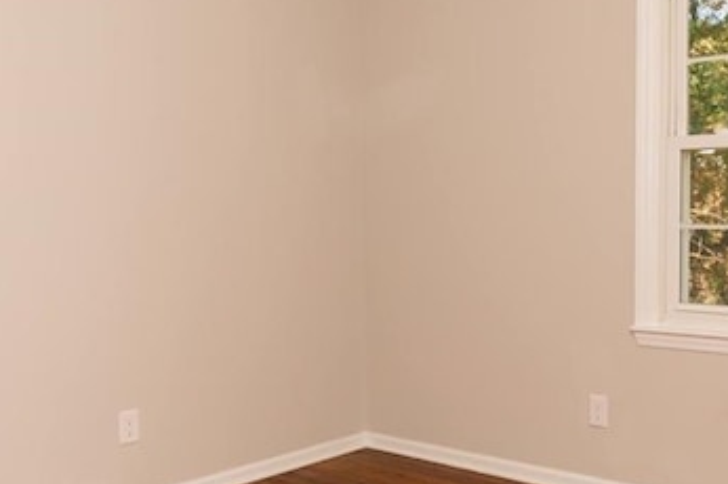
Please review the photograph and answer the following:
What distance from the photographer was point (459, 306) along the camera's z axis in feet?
13.7

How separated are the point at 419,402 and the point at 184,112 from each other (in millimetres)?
1677

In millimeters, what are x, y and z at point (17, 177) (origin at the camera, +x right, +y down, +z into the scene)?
(-1177, -218, 3335)

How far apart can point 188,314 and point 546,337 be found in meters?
1.46

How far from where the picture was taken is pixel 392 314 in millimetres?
4460

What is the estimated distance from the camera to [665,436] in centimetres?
349

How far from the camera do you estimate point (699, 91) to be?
3442 mm

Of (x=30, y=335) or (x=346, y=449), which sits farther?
(x=346, y=449)

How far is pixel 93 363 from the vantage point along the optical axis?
3.56 meters

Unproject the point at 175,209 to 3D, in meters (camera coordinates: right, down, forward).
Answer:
(-0.74, -0.13, 3.80)

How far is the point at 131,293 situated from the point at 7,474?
771 mm

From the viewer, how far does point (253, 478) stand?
160 inches

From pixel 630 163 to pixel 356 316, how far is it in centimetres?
160

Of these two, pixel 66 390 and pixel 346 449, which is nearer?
pixel 66 390

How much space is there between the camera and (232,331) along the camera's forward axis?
13.2ft

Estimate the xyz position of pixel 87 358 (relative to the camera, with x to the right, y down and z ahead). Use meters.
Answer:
(-1.01, 0.43, 3.54)

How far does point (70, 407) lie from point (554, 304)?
1898 millimetres

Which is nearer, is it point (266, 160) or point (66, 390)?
point (66, 390)

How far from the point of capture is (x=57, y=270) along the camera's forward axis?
3449 millimetres

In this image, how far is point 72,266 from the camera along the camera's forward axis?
3.49m

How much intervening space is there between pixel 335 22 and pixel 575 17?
1.21 m
